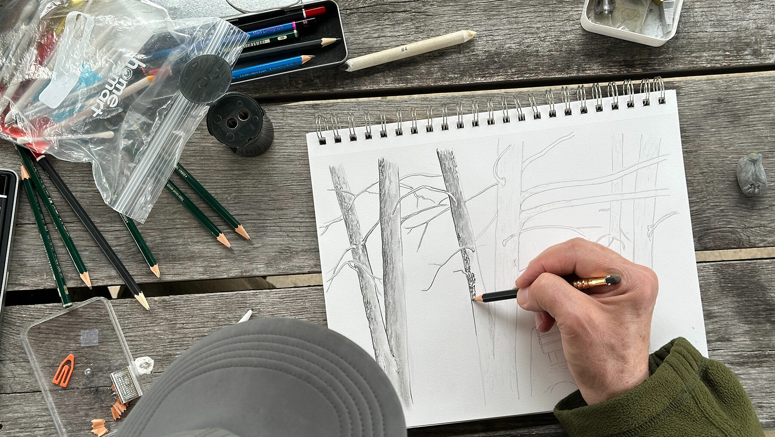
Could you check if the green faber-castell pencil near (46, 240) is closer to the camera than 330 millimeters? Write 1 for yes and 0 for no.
0
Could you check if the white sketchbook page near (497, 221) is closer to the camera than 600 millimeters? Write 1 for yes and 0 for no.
1
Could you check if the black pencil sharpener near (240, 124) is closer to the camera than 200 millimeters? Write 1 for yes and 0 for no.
0
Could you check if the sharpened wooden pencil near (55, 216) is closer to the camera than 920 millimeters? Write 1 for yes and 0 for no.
1
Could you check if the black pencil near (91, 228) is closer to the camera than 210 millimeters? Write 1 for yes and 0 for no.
0
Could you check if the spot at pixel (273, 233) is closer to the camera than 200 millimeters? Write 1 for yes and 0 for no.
0
